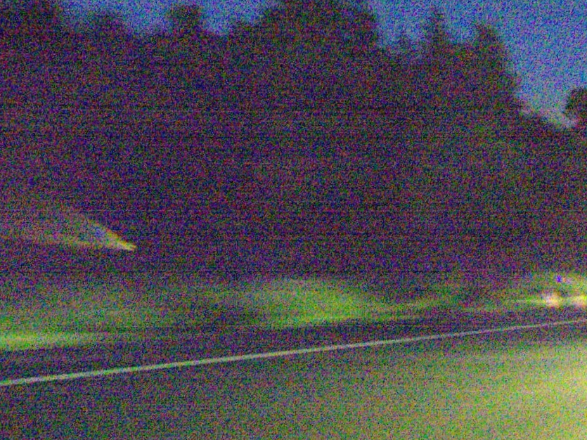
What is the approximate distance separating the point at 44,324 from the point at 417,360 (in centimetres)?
682

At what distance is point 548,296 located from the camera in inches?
845

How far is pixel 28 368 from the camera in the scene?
9.27 metres

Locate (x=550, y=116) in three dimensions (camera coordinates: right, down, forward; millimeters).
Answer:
(23954, -9254, 64131)

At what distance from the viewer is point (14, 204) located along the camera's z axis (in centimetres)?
1680

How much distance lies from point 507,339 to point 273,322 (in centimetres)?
478

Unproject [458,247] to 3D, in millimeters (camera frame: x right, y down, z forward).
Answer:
(6050, 980, 25077)

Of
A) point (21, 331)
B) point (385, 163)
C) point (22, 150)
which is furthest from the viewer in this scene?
point (385, 163)

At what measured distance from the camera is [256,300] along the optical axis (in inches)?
613

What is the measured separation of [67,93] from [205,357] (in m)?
14.2

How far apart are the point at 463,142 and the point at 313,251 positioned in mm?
13276

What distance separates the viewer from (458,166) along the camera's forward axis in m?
27.8

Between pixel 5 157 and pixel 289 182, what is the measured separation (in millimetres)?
7938

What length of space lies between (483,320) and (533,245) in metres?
14.0

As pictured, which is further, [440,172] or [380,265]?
[440,172]

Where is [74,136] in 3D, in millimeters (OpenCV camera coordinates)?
(-5891, -2162, 19382)

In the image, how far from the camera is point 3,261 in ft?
51.6

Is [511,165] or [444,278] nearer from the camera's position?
[444,278]

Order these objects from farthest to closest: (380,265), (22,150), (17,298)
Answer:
(380,265) > (22,150) > (17,298)

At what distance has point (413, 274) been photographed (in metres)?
21.8

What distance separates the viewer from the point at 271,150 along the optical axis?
22704 millimetres

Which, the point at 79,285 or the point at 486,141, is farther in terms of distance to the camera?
the point at 486,141

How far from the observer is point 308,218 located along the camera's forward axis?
2220 cm
